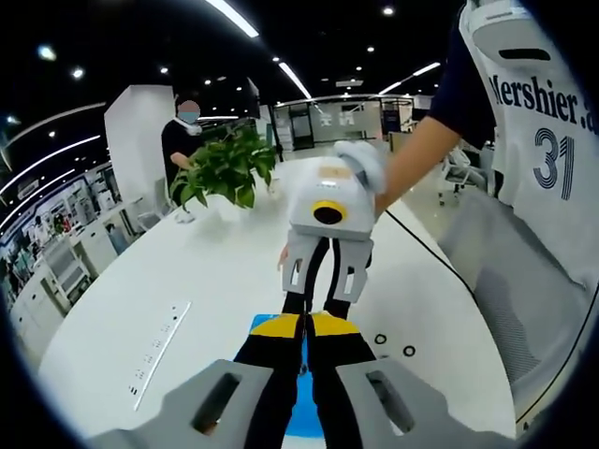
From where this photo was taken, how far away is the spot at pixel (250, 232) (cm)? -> Looks like 61.4 cm.
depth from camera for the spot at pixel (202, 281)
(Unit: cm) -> Somewhere near 42.4 cm.
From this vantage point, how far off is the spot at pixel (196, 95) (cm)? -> Around 110.5 cm.
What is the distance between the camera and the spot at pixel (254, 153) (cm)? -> It's about 61.3 cm away.
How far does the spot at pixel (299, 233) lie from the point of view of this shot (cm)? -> Looks like 19.6 cm.
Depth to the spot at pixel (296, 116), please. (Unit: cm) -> Around 546.1 cm.
